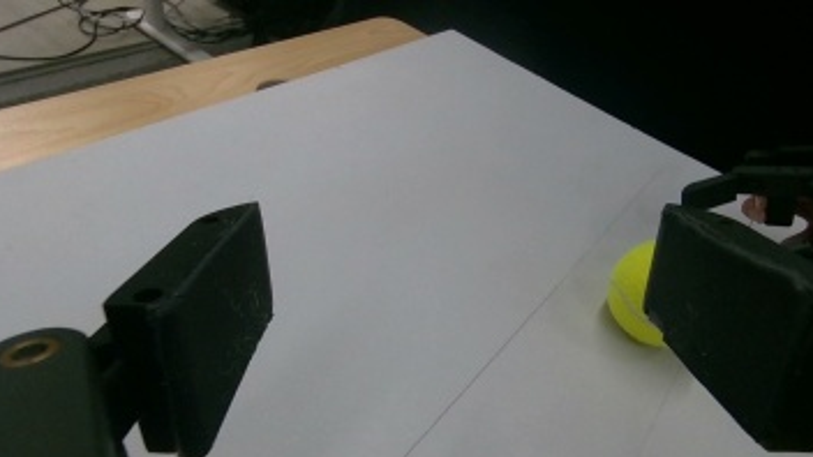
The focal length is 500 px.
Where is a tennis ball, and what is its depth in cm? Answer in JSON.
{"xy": [629, 275], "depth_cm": 30.0}
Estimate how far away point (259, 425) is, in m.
0.235
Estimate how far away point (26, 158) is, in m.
0.352
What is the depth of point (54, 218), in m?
0.294
